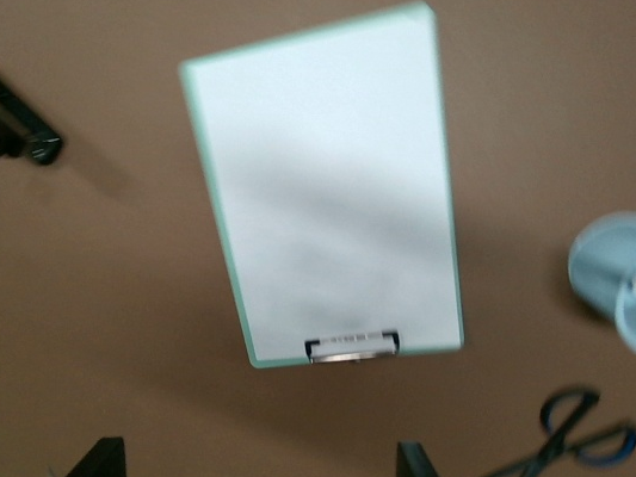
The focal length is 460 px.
- TCP delta to the clipboard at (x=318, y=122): Right 3 centimetres; up 18 centimetres; forward 27 centimetres.
- jaw tip to the scissors distance: 43 centimetres.
